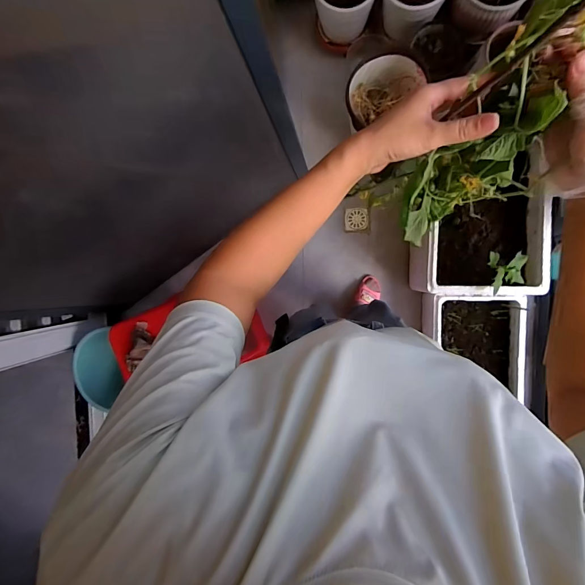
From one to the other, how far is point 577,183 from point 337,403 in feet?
0.915

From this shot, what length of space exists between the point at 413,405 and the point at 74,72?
138.8cm

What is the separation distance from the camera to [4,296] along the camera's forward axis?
98.4 centimetres

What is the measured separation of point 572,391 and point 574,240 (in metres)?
0.142

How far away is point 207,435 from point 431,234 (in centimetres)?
96.3

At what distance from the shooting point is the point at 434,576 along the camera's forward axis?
0.161 metres

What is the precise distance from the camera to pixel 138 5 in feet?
4.339

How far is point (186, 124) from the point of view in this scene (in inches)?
59.12

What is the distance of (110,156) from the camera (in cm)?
121.8

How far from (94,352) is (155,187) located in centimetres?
71.2

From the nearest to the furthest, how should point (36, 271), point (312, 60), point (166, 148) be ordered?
point (36, 271) < point (312, 60) < point (166, 148)

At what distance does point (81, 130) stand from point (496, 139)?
1.253 metres

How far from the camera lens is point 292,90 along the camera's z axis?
1.313 m

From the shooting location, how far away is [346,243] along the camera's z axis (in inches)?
54.28

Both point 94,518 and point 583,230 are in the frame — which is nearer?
point 94,518

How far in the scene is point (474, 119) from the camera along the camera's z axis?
0.283 metres

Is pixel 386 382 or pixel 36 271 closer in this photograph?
pixel 386 382

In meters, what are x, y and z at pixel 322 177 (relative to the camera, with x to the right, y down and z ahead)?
(0.029, -0.112, 0.324)

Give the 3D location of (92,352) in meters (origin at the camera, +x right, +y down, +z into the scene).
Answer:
(-0.742, 0.221, 1.233)

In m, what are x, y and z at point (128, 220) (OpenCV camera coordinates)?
(-0.670, -0.293, 1.359)

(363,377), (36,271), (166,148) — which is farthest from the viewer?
(166,148)

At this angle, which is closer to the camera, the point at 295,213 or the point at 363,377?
the point at 363,377

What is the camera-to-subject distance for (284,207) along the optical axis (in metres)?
0.327
